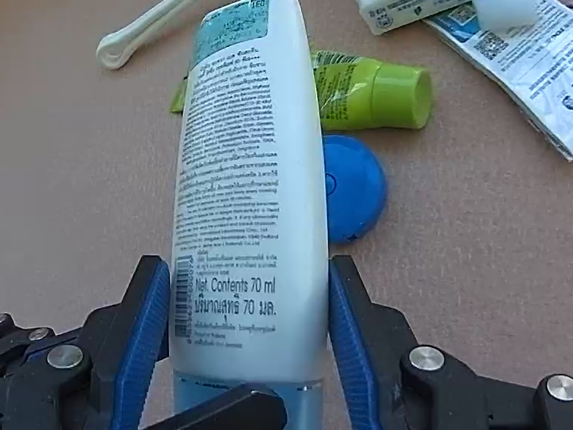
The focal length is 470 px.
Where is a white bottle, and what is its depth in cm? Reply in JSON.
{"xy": [247, 314], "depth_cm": 10.5}
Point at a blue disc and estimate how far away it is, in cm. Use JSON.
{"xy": [357, 191], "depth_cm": 19.3}
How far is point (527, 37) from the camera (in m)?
0.18
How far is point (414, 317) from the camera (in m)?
0.17
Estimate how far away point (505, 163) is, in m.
0.18
